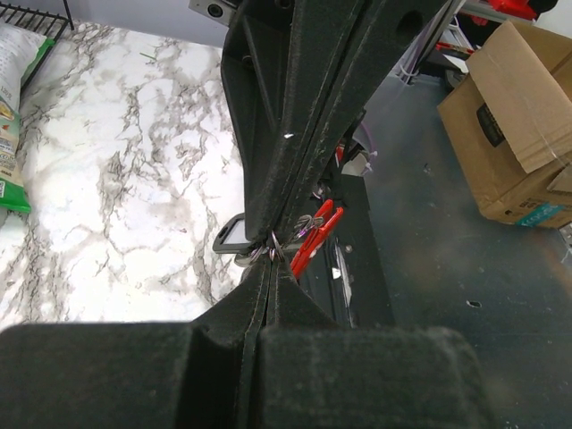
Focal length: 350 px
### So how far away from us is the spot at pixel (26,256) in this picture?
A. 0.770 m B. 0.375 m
B

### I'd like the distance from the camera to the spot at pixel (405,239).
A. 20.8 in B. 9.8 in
A

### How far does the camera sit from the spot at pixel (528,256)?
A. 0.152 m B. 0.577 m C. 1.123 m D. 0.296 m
B

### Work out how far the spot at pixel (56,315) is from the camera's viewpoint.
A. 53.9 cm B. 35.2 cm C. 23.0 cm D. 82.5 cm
B

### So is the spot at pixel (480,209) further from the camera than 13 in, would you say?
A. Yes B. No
A

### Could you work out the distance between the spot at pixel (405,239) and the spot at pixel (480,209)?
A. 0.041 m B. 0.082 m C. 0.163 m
C

